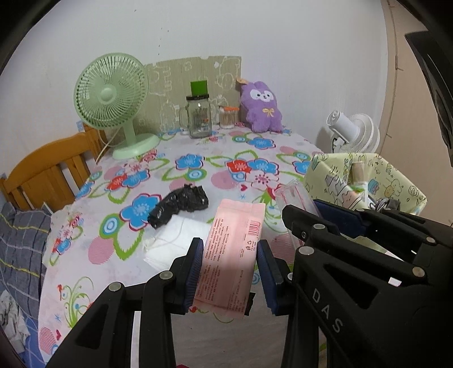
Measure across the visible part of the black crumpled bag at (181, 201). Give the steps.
Real size ≈ 9.8 cm
Endpoints: (148, 215), (205, 192)
Size in pixels = √((205 - 148)² + (215 - 192)²) = 61 px
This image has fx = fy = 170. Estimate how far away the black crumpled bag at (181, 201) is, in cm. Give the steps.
Depth = focal length · real size / size in pixels = 170 · 9.8 / 61 = 27.3 cm
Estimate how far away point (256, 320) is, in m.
0.153
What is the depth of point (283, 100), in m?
0.650
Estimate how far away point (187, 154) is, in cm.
44.8
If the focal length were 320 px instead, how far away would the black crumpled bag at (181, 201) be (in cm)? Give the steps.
Depth = focal length · real size / size in pixels = 320 · 9.8 / 61 = 51.4 cm
